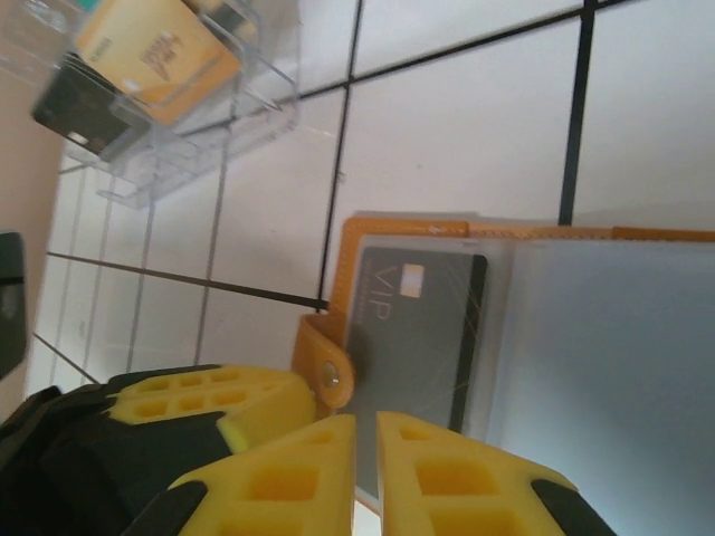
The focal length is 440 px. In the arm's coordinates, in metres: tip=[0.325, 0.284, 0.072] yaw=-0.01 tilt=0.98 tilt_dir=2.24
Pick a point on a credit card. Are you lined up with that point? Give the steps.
Credit card: pixel (415, 318)
Spot straight below the gripper: (480, 418)
Error right in the image ≈ -0.021 m
Error up in the image ≈ 0.032 m
Image right, in the arm's axes = (cos(yaw), sin(yaw)) = (cos(-0.01), sin(-0.01)) = (1.000, -0.010)
Image up, in the arm's axes = (-sin(yaw), cos(yaw)) = (0.010, 1.000)
Move = error right * image right + error up * image up = -0.021 * (1.000, -0.010) + 0.032 * (0.010, 1.000) = (-0.021, 0.032) m
Target = tip + move = (0.325, 0.284) + (-0.021, 0.032) = (0.304, 0.316) m
Distance to move = sqrt((-0.021)^2 + 0.032^2) = 0.038 m
Lined up (within 0.02 m)? 0.038 >= 0.02, so no
